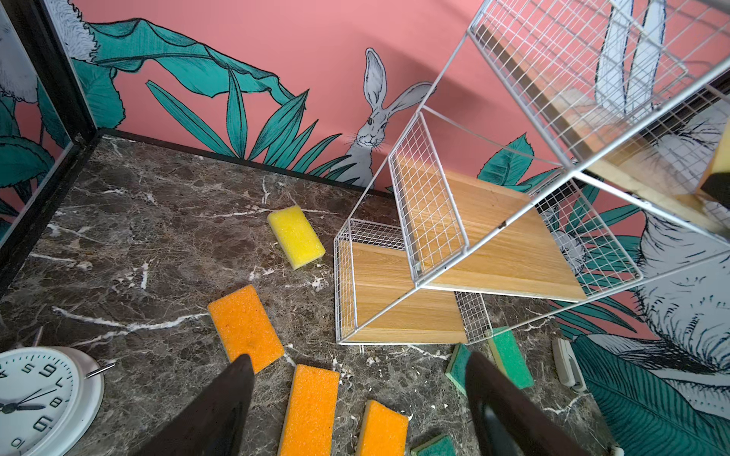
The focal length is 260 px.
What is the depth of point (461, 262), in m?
0.311
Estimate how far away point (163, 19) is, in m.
0.379
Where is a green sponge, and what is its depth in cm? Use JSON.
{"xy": [452, 371], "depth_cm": 49.2}
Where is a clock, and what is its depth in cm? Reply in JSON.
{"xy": [54, 379], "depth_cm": 26.4}
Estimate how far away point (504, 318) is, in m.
0.656
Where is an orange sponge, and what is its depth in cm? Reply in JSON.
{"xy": [247, 333], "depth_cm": 38.1}
